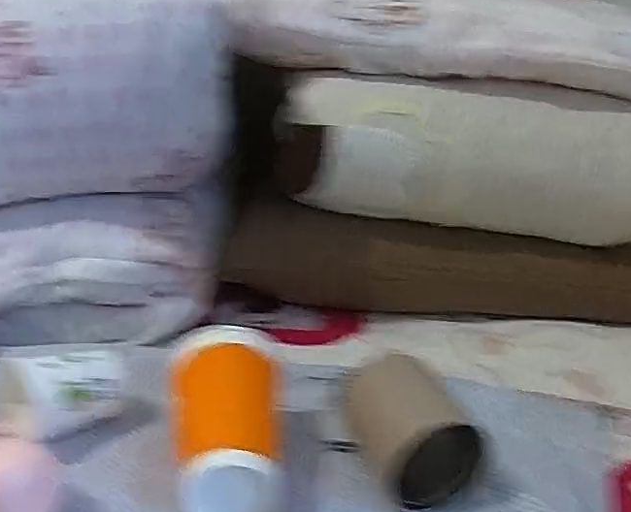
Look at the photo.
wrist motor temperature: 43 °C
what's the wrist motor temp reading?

The wrist motor is reading 43 °C.

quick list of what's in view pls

Stacked folded bedding or cushions, an orange and white cylinder, a brown tube-like object with a dark end, a small white item with a green mark, and a blurry pink shape at the edge.

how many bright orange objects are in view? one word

One

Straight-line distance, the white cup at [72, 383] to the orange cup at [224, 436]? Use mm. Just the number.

129

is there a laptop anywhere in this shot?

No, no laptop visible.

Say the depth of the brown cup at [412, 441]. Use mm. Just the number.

430

